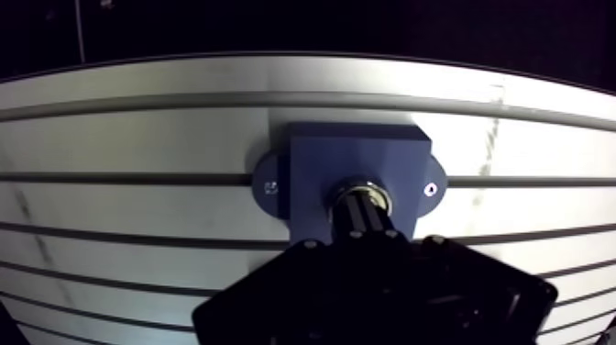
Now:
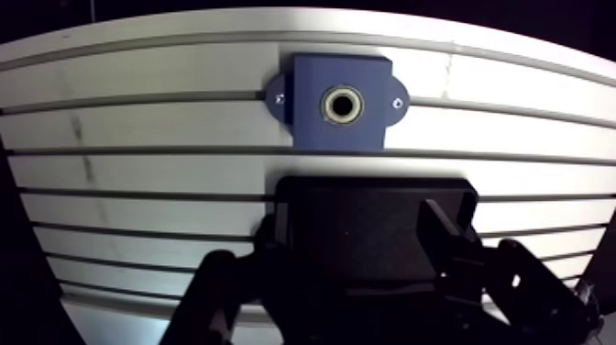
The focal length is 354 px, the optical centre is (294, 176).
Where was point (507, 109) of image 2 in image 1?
[552, 179]
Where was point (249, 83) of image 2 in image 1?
[230, 163]
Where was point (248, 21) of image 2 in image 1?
[225, 78]
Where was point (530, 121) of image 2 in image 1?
[575, 191]
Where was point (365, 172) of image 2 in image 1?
hidden
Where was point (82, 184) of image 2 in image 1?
[38, 263]
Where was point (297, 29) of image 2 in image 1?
[294, 89]
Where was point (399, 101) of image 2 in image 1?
[432, 186]
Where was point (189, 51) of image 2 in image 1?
[146, 119]
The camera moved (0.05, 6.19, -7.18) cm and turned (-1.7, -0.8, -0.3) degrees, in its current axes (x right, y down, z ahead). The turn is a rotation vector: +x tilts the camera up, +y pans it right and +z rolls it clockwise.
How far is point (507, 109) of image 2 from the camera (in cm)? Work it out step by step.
Same point in image 1: (552, 179)
Lens distortion: too large to triangulate
Depth ≈ 29.2 cm
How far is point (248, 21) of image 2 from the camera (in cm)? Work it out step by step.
Same point in image 1: (225, 78)
Lens distortion: too large to triangulate
Depth ≈ 25.7 cm
